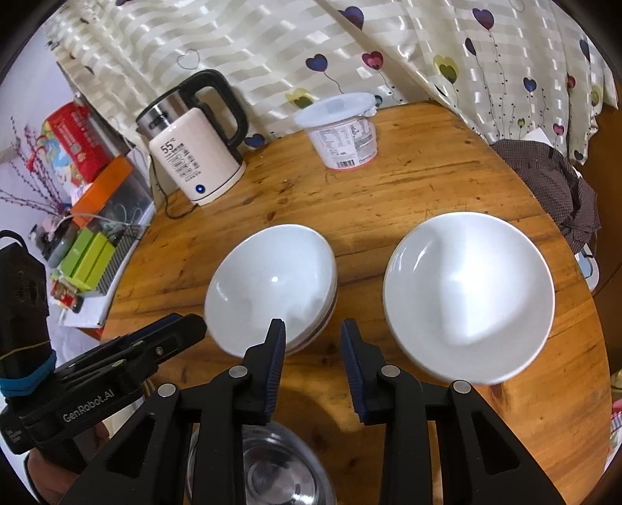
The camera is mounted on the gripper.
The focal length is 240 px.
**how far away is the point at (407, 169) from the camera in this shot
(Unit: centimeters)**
27.7 cm

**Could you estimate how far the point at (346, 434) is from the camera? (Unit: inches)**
5.5 in

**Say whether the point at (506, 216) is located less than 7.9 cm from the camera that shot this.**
Nope

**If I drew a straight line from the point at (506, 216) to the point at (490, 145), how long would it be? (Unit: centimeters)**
44.2 cm

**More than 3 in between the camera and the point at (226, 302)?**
Yep

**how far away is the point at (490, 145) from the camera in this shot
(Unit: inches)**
16.9 in

